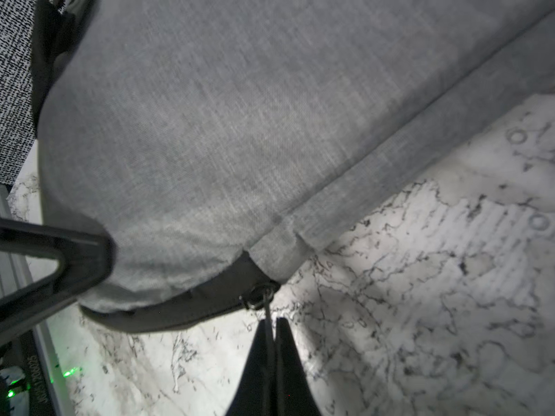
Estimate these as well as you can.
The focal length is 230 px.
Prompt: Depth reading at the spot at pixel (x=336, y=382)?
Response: 0.102 metres

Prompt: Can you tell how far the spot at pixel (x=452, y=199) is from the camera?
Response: 0.094 metres

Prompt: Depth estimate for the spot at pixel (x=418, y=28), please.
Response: 0.081 metres

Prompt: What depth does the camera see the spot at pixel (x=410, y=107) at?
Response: 0.084 metres

